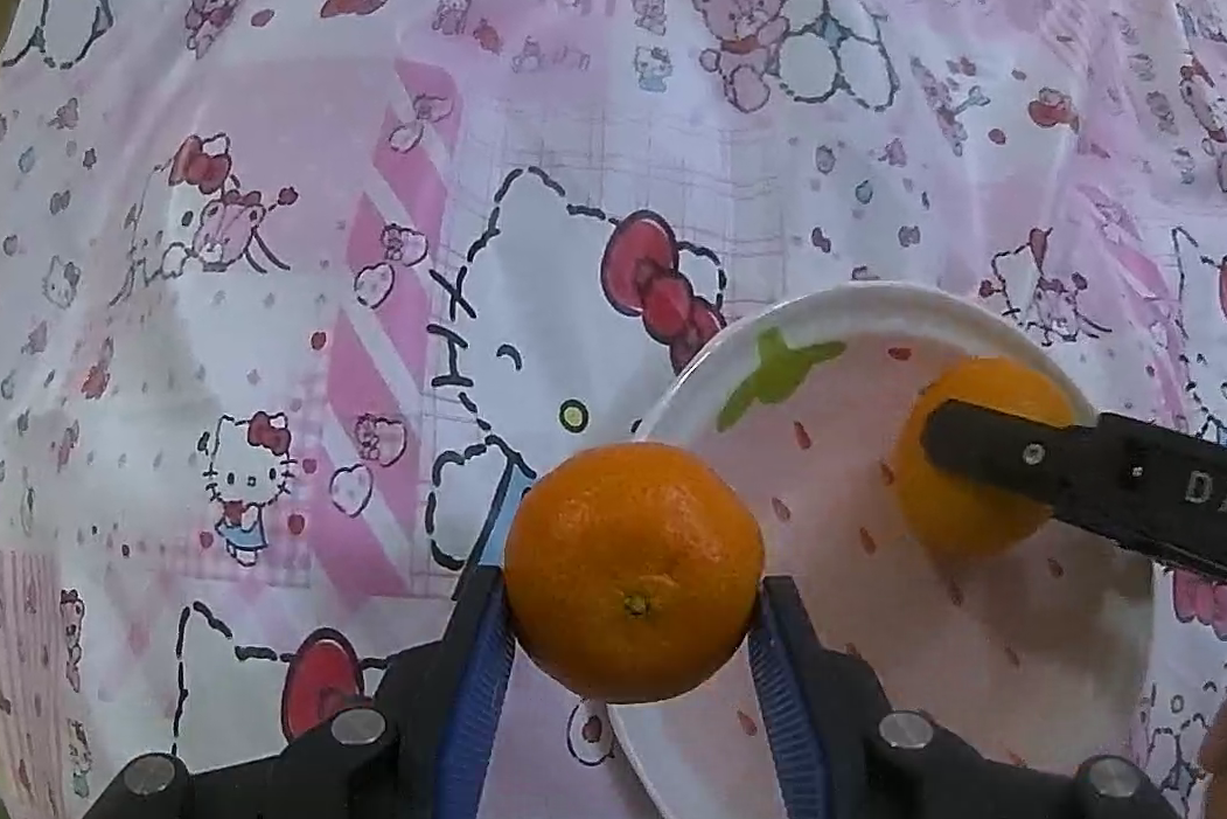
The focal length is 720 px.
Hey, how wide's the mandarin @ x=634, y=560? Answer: about 4.2 centimeters
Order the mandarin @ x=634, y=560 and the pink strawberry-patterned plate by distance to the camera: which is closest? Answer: the mandarin
